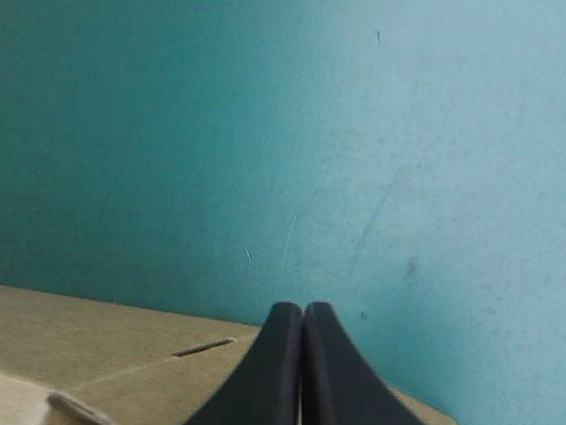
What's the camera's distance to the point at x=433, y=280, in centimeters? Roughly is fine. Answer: 29 centimeters from the camera.
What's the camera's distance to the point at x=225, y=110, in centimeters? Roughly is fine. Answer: 34 centimeters from the camera.
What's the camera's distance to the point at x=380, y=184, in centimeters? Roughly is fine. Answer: 31 centimeters from the camera.
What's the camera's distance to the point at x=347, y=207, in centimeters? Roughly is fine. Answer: 31 centimeters from the camera.
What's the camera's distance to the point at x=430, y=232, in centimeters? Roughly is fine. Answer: 30 centimeters from the camera.
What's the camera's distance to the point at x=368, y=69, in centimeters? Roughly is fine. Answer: 32 centimeters from the camera.
